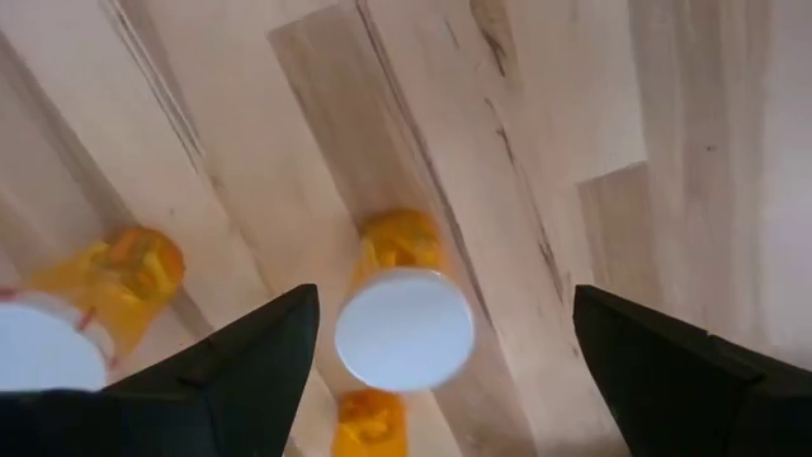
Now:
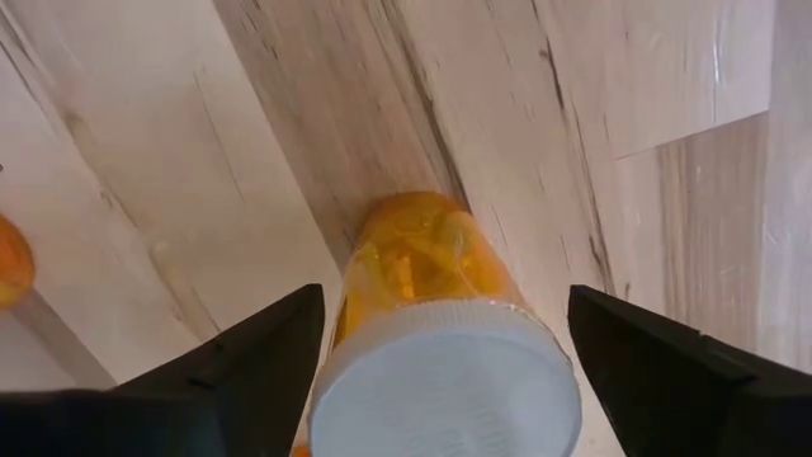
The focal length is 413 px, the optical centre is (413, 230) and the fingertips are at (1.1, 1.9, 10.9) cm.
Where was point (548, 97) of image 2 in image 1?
[503, 157]
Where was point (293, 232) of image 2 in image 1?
[344, 241]
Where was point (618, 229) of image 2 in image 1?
[558, 238]
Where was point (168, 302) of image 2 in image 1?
[264, 292]
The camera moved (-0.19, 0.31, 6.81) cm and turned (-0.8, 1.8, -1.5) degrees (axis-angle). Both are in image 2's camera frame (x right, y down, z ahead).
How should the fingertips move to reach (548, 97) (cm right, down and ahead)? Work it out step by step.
In image 1: (503, 157)
Lens distortion: small
With the camera's turn undone = (503, 157) rotated by (0.8, -1.8, 1.5) degrees = (492, 154)
Disparity in y = 154 − 97 = 57 px
Pixels from centre = 154 − 230 = -76 px
Depth = (focal length × move down − pixels from centre × move ahead) / disparity = (413 × 0.31 − (-76) × 6.81) / 57 = (128.03 − (-517.56)) / 57 = 645.59 / 57 = 11.3 cm
Right of the camera = (x − centre x) × depth / focal length = (548 − 413) × 11.3 / 413 = 3.7 cm
Down from the camera = (y − centre y) × depth / focal length = (97 − 230) × 11.3 / 413 = -3.6 cm
Offset = (right, down, depth) − fingertips = (3.7, -3.6, 11.3) − (1.1, 1.9, 10.9) = (2.6, -5.5, 0.4) cm
Between the fingers? no
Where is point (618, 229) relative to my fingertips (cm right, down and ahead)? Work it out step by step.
In image 1: (558, 238)
Lens distortion: small
With the camera's turn undone = (558, 238) rotated by (0.8, -1.8, 1.5) degrees = (543, 236)
Disparity in x = 543 − 618 = -75 px
Pixels from centre = 543 − 413 = 130 px
Depth = (focal length × move right − pixels from centre × move ahead) / disparity = (413 × (-0.19) − 130 × 6.81) / (-75) = (-78.47 − 885.3) / (-75) = -963.77 / (-75) = 12.9 cm
Right of the camera = (x − centre x) × depth / focal length = (618 − 413) × 12.9 / 413 = 6.4 cm
Down from the camera = (y − centre y) × depth / focal length = (229 − 230) × 12.9 / 413 = 0.0 cm
Offset = (right, down, depth) − fingertips = (6.4, 0.0, 12.9) − (1.1, 1.9, 10.9) = (5.3, -1.9, 2.0) cm
Between the fingers? no
